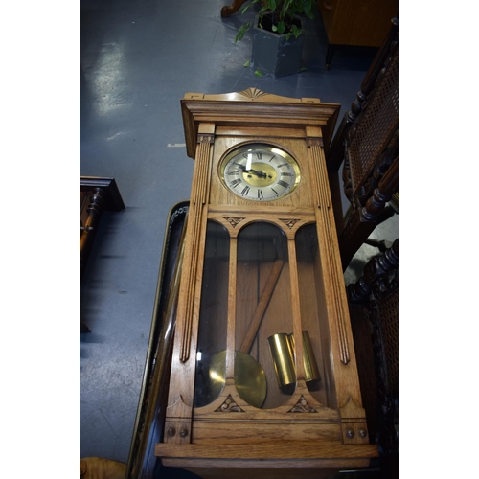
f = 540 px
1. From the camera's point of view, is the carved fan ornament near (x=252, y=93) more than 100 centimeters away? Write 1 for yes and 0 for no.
1
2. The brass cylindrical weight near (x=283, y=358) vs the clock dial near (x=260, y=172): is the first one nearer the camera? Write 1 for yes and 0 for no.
1
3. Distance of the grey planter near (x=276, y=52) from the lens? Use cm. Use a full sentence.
The depth of the grey planter near (x=276, y=52) is 274 centimeters.
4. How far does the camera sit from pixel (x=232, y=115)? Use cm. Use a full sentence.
Pixel (x=232, y=115) has a depth from the camera of 148 centimeters.
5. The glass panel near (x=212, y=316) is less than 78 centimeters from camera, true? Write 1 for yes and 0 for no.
0
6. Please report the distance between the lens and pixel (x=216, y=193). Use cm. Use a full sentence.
The picture puts pixel (x=216, y=193) at a depth of 139 centimeters.
